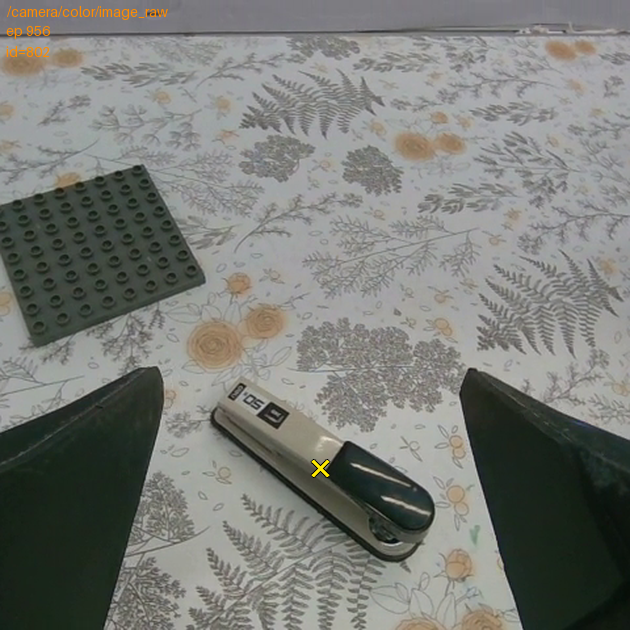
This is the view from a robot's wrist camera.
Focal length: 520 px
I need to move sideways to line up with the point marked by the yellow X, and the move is 0.1 inches right.
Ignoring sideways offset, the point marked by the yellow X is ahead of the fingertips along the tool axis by 1.6 inches.
